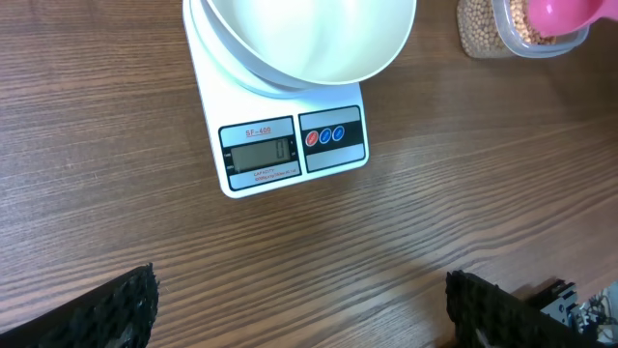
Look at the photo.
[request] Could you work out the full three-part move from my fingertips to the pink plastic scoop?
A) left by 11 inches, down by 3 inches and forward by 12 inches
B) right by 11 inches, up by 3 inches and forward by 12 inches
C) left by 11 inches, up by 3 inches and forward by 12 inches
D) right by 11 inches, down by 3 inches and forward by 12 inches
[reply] B
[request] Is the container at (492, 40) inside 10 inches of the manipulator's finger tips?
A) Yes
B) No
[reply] B
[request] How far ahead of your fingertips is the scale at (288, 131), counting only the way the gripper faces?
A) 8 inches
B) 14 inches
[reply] A
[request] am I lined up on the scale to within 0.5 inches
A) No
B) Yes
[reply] A
